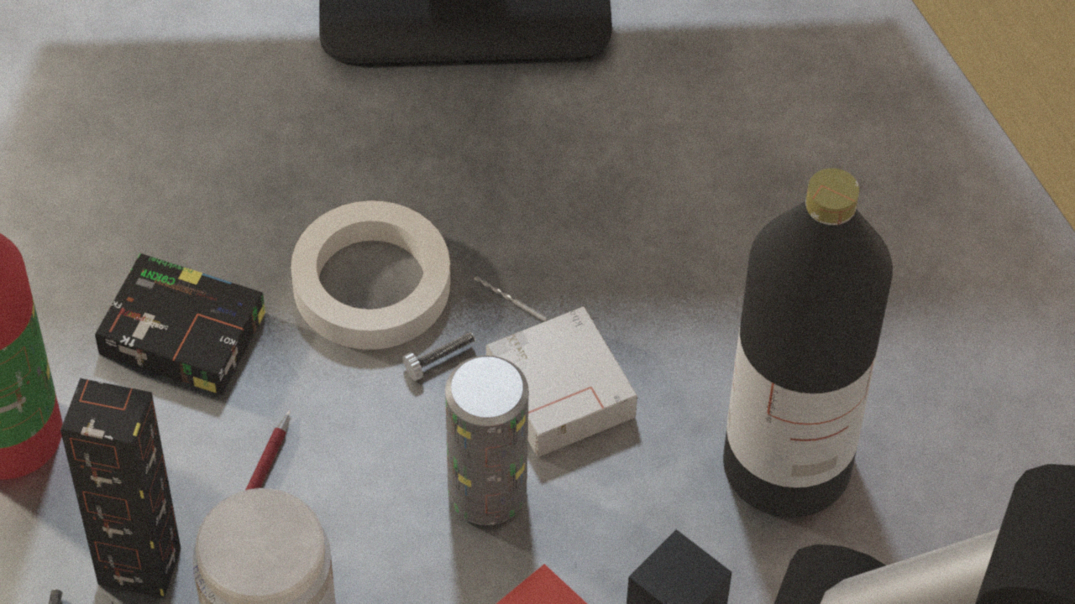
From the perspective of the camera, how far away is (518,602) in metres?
1.79

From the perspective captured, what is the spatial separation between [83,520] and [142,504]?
2.21 inches

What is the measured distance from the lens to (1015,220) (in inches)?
79.54

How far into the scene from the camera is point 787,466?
5.989ft

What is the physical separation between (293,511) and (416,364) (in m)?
0.23

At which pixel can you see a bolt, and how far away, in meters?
[434,356], 1.933 meters

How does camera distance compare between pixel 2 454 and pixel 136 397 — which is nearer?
pixel 136 397

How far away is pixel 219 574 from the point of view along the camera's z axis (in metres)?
1.70

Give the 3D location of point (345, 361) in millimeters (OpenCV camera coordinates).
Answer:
(-133, 41, 1945)

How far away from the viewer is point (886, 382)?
194.0cm

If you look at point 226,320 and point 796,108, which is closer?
point 226,320

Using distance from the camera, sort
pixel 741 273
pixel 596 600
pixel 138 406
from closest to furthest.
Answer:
pixel 138 406 < pixel 596 600 < pixel 741 273

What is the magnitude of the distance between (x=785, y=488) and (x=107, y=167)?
1.828ft

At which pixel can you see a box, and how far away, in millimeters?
[180,323], 1929 millimeters

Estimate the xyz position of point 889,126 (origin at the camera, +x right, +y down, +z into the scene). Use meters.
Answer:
(0.260, -0.130, 2.067)

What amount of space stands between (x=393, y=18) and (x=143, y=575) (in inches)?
19.99

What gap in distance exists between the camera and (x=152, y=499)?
1.75m

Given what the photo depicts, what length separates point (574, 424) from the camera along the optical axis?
1889 mm

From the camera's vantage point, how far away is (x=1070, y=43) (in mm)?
3310
